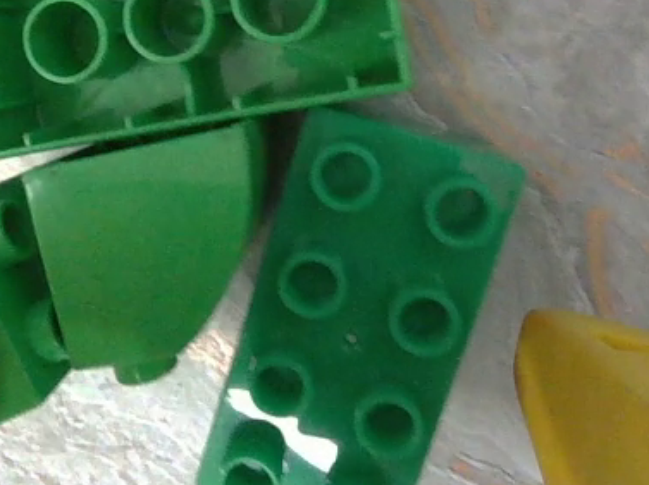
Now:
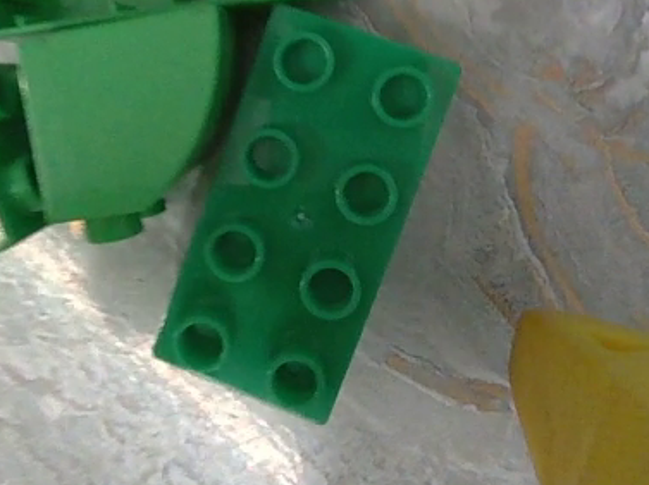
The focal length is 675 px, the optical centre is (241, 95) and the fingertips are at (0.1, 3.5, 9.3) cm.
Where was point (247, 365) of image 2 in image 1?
out of view
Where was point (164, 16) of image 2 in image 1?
[186, 140]
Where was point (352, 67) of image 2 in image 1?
[401, 180]
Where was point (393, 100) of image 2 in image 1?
[450, 214]
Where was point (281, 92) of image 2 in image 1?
[322, 211]
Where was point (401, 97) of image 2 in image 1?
[460, 211]
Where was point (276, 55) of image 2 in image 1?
[314, 170]
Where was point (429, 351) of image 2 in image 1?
[498, 456]
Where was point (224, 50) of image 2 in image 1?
[255, 166]
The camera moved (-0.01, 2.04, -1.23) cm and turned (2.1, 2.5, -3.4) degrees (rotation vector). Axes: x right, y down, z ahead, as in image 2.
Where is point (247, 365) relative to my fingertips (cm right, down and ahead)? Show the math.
Match in image 1: out of view, so can't triangulate
Depth by eye ≈ 11.0 cm
Right of the camera = (x - centre x) · depth / focal length = (247 - 241) · 11.0 / 675 = 0.1 cm
Down from the camera = (y - centre y) · depth / focal length = (365 - 95) · 11.0 / 675 = 4.4 cm
From the fingertips = (right, down, depth) - fingertips = (0.1, 4.4, 11.0) - (0.1, 3.5, 9.3) = (0.0, 0.9, 1.7) cm
Between the fingers? maybe
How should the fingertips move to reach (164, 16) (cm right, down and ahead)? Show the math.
Match in image 1: (186, 140)
Lens distortion: small
Corrected for the turn = (186, 140) rotated by (-2.1, -2.5, 3.4) degrees = (153, 161)
Disparity in y = 161 - 16 = 145 px
Pixels from centre = 161 - 95 = 66 px
Depth = (focal length · move down - pixels from centre · move ahead) / disparity = (675 · 2.04 - 66 · (-1.23)) / 145 = (1377 - (-81.18)) / 145 = 1458.18 / 145 = 10.1 cm
Right of the camera = (x - centre x) · depth / focal length = (164 - 241) · 10.1 / 675 = -1.2 cm
Down from the camera = (y - centre y) · depth / focal length = (16 - 95) · 10.1 / 675 = -1.2 cm
From the fingertips = (right, down, depth) - fingertips = (-1.2, -1.2, 10.1) - (0.1, 3.5, 9.3) = (-1.3, -4.7, 0.8) cm
Between the fingers? no
